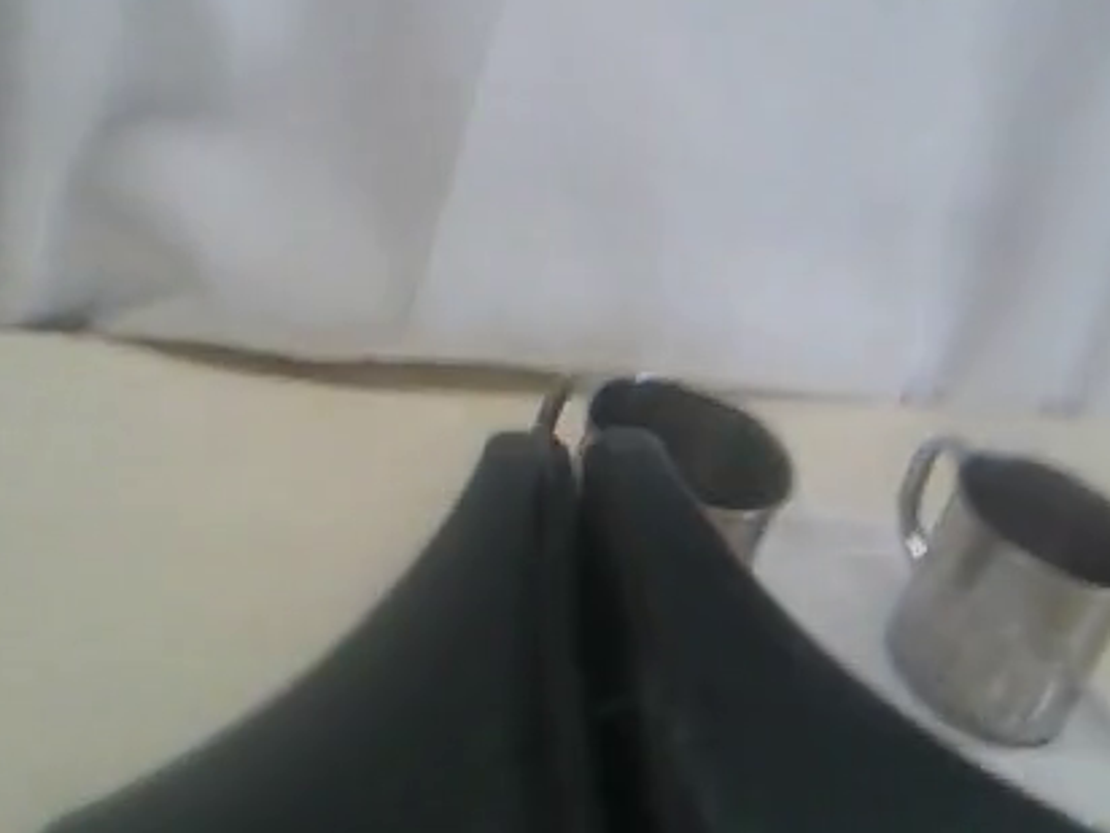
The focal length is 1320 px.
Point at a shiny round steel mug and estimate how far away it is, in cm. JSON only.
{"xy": [1033, 564], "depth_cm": 49.5}
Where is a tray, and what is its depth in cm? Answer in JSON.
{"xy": [836, 570], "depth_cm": 63.2}
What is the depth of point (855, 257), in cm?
69.3
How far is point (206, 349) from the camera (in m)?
0.641
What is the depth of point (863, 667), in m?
0.569
